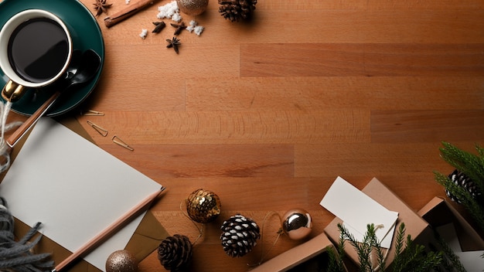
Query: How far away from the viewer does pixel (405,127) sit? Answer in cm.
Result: 97.9
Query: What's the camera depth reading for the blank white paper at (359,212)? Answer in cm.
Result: 95.7
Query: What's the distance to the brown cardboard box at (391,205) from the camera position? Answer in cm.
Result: 94.3
